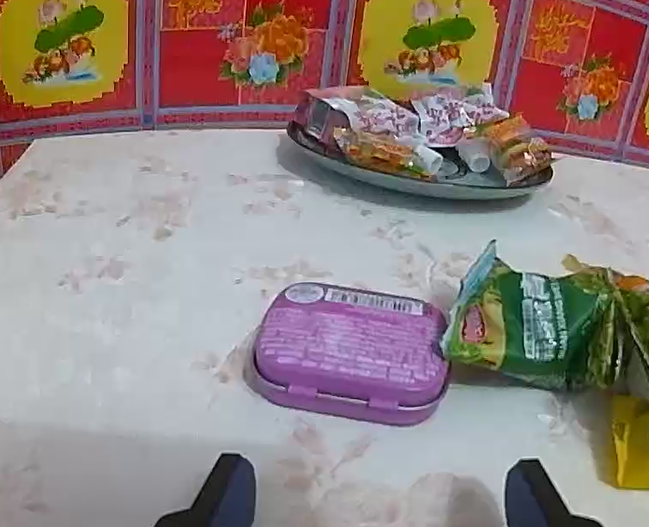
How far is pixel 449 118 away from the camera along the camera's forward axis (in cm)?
35.8

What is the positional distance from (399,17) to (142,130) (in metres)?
0.222

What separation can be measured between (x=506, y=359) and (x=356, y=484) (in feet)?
0.189

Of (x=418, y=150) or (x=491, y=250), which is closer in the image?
(x=491, y=250)

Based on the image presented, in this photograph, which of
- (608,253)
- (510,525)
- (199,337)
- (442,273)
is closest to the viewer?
(510,525)

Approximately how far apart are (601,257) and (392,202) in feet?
0.391

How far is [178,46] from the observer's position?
1.226 feet

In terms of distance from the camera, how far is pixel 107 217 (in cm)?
24.7

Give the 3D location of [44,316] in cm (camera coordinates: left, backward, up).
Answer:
(10.4, -17.4, -1.6)

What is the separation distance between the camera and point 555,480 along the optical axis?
127 mm

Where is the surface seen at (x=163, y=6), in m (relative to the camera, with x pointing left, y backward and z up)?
(0.125, -0.355, 0.198)

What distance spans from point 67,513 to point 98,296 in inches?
3.84

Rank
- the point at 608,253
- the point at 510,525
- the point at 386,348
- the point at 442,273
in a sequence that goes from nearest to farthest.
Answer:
the point at 510,525, the point at 386,348, the point at 442,273, the point at 608,253

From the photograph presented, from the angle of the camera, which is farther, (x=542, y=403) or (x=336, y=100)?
(x=336, y=100)

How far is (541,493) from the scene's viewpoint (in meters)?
0.091

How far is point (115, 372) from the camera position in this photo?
15.3cm

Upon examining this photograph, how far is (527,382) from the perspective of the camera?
6.47 inches

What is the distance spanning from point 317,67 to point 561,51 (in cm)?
21.5

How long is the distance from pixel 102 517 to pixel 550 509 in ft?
0.332

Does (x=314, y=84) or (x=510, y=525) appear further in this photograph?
(x=314, y=84)

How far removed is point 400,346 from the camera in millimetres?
149

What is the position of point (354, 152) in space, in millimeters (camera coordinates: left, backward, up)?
(-15, -277, 60)

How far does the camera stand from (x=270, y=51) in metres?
0.386
